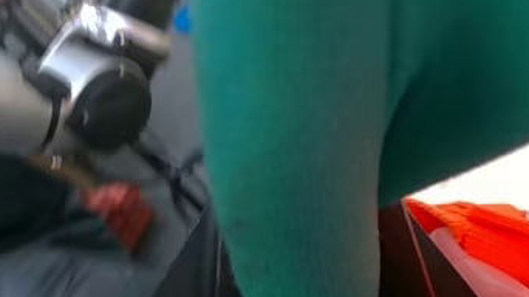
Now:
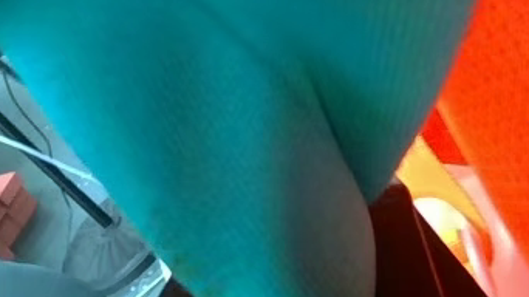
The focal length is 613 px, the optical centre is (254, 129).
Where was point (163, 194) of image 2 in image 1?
moved
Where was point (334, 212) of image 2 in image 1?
moved
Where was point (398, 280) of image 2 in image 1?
on the gripper
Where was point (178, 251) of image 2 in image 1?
moved
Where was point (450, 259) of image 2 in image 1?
on the gripper
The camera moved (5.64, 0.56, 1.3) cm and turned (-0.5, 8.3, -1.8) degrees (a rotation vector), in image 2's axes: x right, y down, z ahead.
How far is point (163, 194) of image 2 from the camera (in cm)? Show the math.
In image 1: it moved, so can't triangulate
Depth ≈ 5.7 cm
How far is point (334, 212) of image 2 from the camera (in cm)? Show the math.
In image 1: it moved, so can't triangulate
Depth ≈ 6.0 cm
